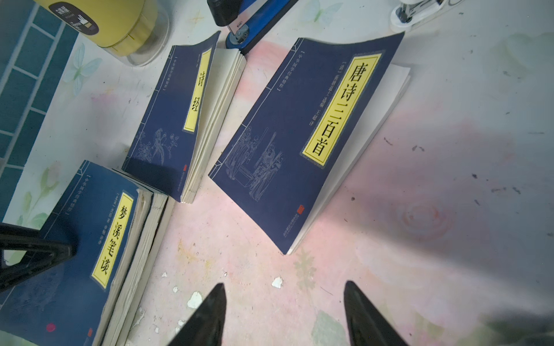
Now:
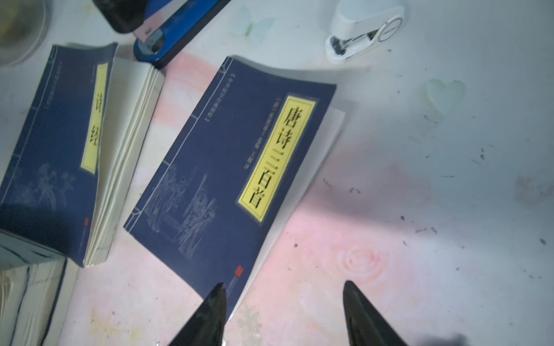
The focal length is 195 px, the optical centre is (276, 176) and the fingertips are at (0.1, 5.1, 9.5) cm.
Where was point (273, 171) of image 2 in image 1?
[337, 122]
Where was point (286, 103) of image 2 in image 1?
[352, 63]
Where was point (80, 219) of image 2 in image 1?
[180, 167]
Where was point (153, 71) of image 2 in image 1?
[239, 55]
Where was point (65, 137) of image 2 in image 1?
[175, 109]
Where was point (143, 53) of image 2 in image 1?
[233, 43]
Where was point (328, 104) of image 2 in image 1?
[394, 53]
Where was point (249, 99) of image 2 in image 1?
[316, 69]
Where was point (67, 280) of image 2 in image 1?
[166, 214]
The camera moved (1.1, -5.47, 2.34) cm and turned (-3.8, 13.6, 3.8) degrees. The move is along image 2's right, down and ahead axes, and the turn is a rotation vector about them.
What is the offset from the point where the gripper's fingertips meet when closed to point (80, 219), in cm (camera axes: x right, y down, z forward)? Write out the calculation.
Same point in image 1: (180, 167)
Lens distortion: small
Corrected for the turn = (180, 167) rotated by (3.8, -13.6, -3.8) degrees = (112, 161)
Shift in y = 161 - 219 = -58 px
Pixels from centre = 161 - 176 = -15 px
Depth = (focal length * move down - pixels from centre * move ahead) / shift = (195 * (-5.47) - (-15) * 2.34) / (-58) = (-1066.65 - (-35.1)) / (-58) = -1031.55 / (-58) = 17.8 cm
Right of the camera ≈ -18.0 cm
Down from the camera ≈ 3.7 cm
Offset = (right, down, depth) - fingertips = (-18.0, 3.7, 17.8) - (0.1, 5.1, 9.5) = (-18.1, -1.4, 8.3) cm
Would the fingertips close on that exact spot? no
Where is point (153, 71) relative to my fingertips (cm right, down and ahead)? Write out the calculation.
Same point in image 1: (239, 55)
Lens distortion: small, but non-square pixels can throw off triangulation
Estimated depth ≈ 19.4 cm
Right of the camera ≈ -12.3 cm
Down from the camera ≈ -9.7 cm
Offset = (right, down, depth) - fingertips = (-12.3, -9.7, 19.4) - (0.1, 5.1, 9.5) = (-12.4, -14.8, 9.9) cm
Would the fingertips close on that exact spot? no
